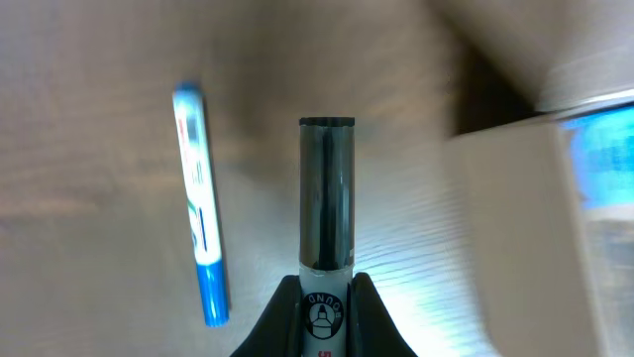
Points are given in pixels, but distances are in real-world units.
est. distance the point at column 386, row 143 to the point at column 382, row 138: 0.4 cm
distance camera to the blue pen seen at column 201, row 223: 18.7 cm
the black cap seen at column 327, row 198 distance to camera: 8.1 cm
